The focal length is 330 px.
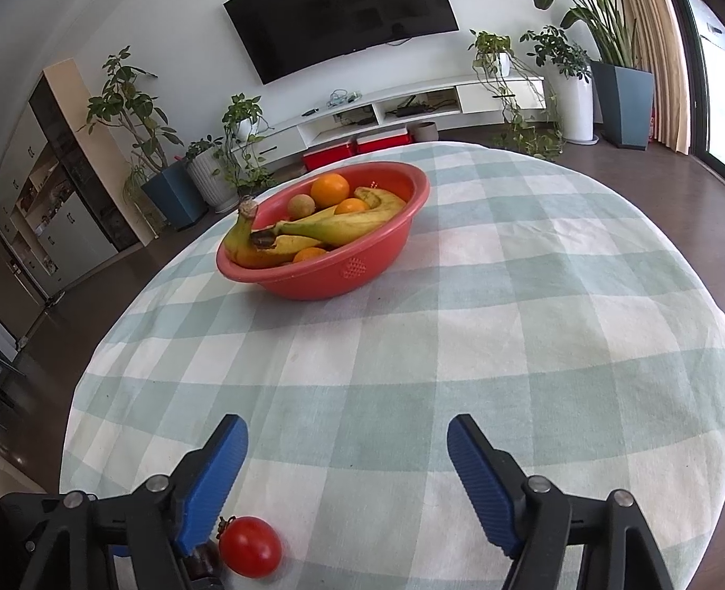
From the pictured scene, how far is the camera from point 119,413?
23.4 cm

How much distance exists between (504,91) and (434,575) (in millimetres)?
1956

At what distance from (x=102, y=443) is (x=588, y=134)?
233.0 cm

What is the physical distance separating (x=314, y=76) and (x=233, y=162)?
0.827 meters

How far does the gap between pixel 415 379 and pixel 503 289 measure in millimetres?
90

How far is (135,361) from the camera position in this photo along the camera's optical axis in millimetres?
285

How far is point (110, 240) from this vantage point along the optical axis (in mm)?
2709

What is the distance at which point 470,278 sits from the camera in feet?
0.747

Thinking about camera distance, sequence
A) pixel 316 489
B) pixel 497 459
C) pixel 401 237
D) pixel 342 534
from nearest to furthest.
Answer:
pixel 497 459 → pixel 342 534 → pixel 316 489 → pixel 401 237

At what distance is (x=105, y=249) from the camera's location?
278.2cm

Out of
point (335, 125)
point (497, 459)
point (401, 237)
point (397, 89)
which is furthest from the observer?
point (335, 125)

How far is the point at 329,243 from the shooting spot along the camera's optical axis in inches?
8.49

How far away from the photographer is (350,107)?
1.681m

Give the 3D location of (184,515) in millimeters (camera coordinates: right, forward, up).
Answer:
(-42, 54, -51)

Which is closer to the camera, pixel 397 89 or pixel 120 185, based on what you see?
pixel 397 89

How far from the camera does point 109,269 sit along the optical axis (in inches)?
109.75

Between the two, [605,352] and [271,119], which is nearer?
[605,352]

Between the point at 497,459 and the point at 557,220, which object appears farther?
the point at 557,220

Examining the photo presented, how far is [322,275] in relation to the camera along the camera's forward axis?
0.713 feet

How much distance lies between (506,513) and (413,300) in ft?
0.569

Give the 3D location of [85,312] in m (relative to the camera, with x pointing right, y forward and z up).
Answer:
(-2.501, 2.147, -0.070)

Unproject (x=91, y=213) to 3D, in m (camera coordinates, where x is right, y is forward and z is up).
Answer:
(-2.842, 2.481, 0.990)

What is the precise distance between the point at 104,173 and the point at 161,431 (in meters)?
3.241
